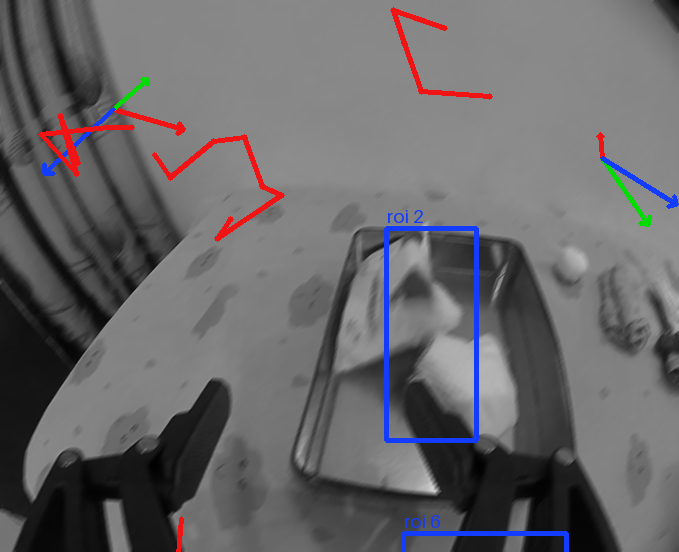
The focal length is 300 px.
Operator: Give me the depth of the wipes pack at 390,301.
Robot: The depth is 22.4 cm.
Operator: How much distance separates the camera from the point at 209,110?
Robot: Around 45.0 cm.
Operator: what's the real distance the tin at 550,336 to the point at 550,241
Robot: Looks like 22.7 cm.
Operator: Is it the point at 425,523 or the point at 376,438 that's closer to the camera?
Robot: Pretty sure it's the point at 425,523.
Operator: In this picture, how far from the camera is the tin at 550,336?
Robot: Maybe 18.8 cm.
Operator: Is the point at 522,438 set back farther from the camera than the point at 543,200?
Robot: No.
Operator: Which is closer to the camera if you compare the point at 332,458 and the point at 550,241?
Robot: That's the point at 332,458.
